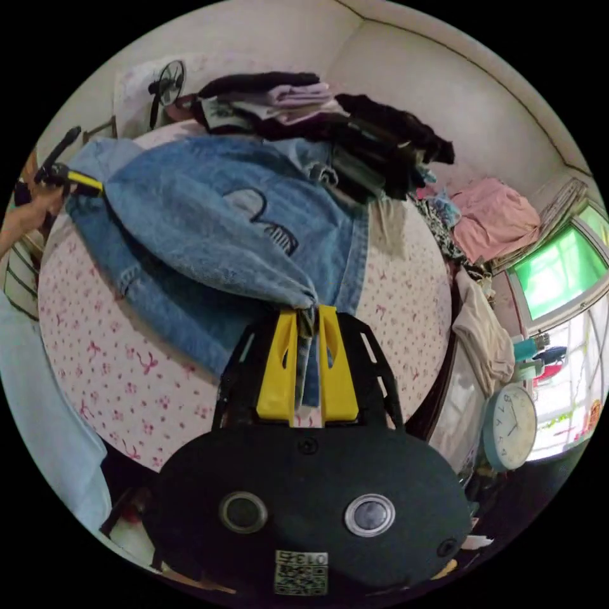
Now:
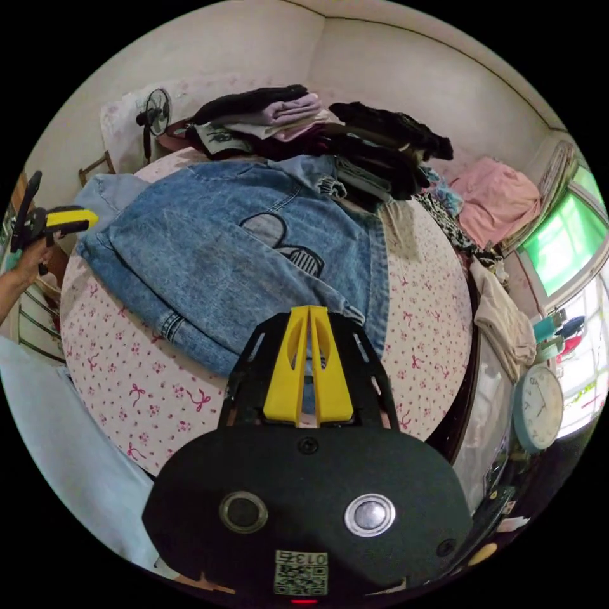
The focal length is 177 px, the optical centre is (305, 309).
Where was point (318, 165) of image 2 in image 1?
[313, 150]
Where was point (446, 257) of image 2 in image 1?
[432, 262]
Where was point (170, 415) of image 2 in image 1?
[119, 375]
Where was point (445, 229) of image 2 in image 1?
[437, 237]
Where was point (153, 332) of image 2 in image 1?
[116, 290]
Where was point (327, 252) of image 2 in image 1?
[304, 234]
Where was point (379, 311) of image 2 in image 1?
[349, 299]
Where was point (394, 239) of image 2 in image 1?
[380, 234]
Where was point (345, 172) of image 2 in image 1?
[340, 161]
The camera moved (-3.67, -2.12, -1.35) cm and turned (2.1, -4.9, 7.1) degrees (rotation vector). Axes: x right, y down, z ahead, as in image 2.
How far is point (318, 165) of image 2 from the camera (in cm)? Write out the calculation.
Same point in image 1: (313, 150)
Lens distortion: too large to triangulate
Depth by eye ≈ 39.7 cm
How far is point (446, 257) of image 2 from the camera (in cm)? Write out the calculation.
Same point in image 1: (432, 262)
Lens distortion: too large to triangulate
Depth by eye ≈ 51.6 cm
